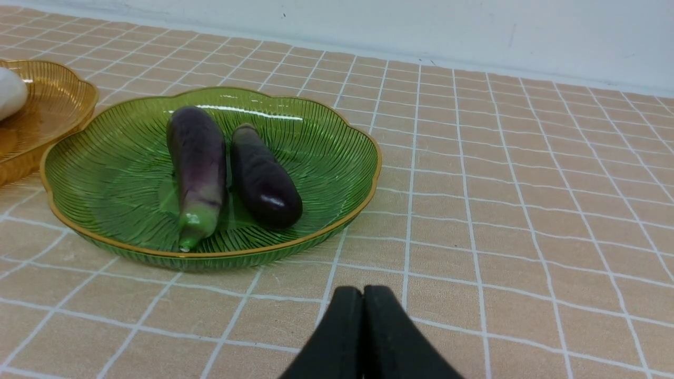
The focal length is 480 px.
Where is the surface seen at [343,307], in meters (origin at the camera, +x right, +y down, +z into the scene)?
(-0.001, 0.023, 0.102)

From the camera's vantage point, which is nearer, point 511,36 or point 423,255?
point 423,255

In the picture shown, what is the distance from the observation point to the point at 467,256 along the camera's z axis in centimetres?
35.5

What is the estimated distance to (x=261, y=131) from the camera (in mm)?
461

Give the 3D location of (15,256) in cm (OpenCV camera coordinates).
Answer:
(-21.6, 3.8, 31.3)

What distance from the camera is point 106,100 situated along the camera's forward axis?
521 mm

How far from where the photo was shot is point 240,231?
0.355 meters

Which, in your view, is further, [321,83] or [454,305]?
[321,83]

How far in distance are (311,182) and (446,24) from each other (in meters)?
0.402

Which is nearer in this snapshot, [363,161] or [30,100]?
[363,161]

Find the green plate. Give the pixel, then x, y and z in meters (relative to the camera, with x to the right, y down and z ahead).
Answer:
(326, 137), at (-0.019, -0.058, 0.451)

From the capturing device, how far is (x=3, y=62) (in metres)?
0.485

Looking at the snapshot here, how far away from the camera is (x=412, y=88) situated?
0.637 metres

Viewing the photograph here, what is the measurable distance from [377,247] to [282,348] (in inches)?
4.40

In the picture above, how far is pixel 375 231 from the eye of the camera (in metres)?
0.369

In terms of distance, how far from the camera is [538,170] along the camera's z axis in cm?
47.8

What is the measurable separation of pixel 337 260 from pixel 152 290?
0.398 ft

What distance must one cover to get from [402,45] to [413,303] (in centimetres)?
51.2
